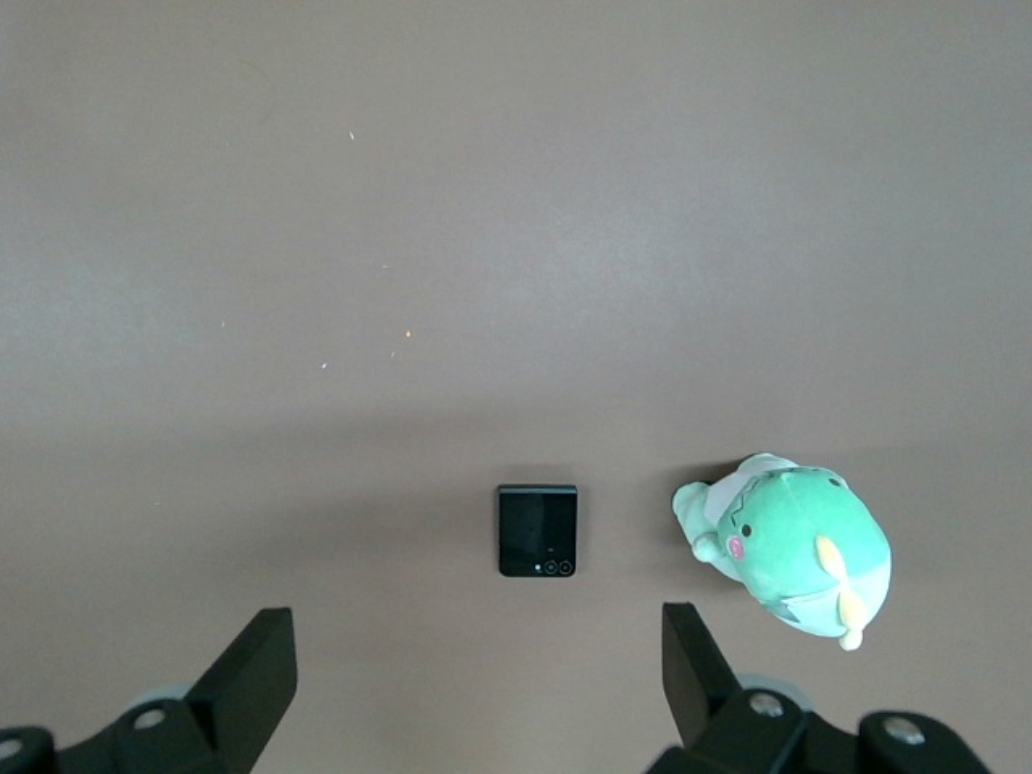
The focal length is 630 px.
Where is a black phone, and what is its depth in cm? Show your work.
Pixel: (536, 515)
Edge pixels: (537, 486), (537, 576)
Apparent size = 576 − 486 = 90 px
Real size ≈ 8.4 cm
Distance from the camera = focal length × real size / apparent size = 630 × 8.4 / 90 = 58.8 cm
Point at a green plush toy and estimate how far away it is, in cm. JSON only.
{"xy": [779, 524], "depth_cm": 40.1}
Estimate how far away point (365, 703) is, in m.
0.597
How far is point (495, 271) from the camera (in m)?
0.553
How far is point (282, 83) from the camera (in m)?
0.538
